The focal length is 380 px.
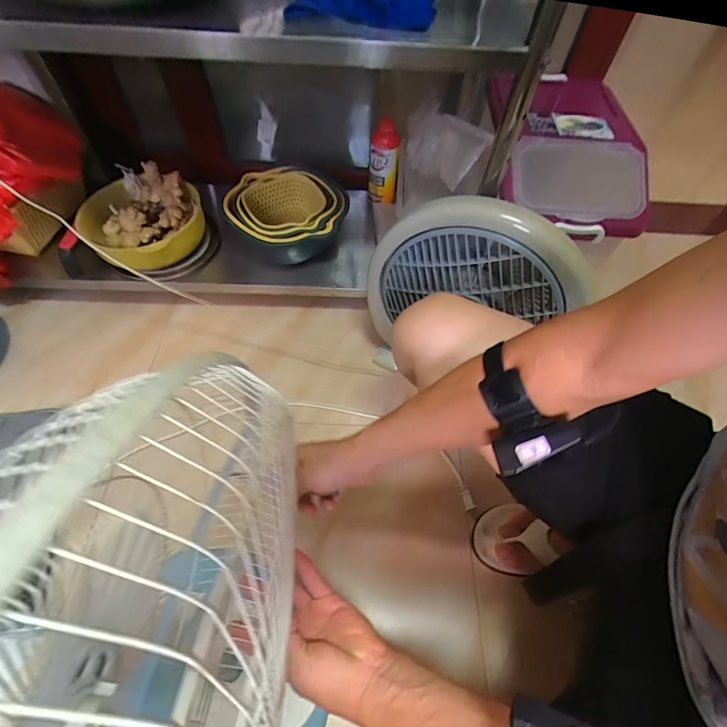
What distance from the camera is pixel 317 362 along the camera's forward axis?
0.78 metres

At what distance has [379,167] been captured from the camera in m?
0.88

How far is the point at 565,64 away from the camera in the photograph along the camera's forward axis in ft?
2.51

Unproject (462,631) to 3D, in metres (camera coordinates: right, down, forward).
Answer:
(0.148, 0.403, 0.578)

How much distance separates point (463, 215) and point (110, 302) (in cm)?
77.0

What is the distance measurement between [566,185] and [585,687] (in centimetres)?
69.1

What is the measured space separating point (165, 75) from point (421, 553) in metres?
1.07

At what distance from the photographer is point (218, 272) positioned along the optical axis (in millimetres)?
950

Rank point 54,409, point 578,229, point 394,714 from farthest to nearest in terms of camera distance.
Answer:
point 54,409
point 578,229
point 394,714

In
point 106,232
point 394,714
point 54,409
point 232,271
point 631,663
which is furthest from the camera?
point 232,271

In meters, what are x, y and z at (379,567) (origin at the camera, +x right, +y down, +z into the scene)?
(0.026, 0.328, 0.616)

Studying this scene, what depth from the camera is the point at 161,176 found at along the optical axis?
0.81 m

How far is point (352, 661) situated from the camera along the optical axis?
13.07 inches

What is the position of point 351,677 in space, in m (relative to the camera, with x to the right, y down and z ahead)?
(-0.010, 0.265, 0.324)

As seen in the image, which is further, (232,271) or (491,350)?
(232,271)

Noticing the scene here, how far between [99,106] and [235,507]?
3.535 feet

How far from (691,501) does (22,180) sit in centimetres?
107.7

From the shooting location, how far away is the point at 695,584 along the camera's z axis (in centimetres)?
30.7

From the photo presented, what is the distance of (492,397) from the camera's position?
1.102 feet

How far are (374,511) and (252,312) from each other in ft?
1.61

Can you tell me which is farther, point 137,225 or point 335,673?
point 137,225

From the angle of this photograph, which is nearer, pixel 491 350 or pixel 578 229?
pixel 491 350

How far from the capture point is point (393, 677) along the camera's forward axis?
32.4cm
